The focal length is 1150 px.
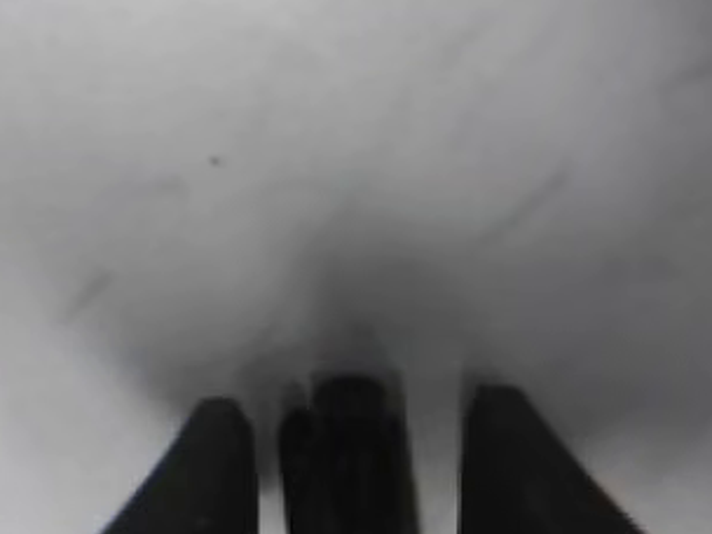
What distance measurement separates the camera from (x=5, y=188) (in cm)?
11.3

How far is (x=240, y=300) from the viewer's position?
11.6 cm

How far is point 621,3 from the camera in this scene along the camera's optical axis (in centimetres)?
9.9

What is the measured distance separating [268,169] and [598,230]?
0.03 meters

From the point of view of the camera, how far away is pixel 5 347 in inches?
4.78

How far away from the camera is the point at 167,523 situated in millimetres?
91

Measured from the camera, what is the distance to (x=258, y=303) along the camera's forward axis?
0.12 meters

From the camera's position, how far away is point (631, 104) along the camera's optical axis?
103 millimetres

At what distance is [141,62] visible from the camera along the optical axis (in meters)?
0.10

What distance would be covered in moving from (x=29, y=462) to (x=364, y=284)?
0.04 meters

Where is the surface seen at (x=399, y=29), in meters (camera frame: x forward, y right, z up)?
(0.102, 0.004, 0.021)

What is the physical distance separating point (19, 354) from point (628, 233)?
6.4 centimetres

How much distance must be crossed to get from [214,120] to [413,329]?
0.03m

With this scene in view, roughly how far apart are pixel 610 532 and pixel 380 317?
0.116 ft

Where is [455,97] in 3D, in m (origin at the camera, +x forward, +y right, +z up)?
(0.105, 0.009, 0.016)

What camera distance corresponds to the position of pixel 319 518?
0.12 metres

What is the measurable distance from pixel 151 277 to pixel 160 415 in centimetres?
1.7

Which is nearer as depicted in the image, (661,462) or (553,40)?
(553,40)

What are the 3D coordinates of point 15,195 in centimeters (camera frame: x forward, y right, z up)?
(11.3, -3.3, 0.7)
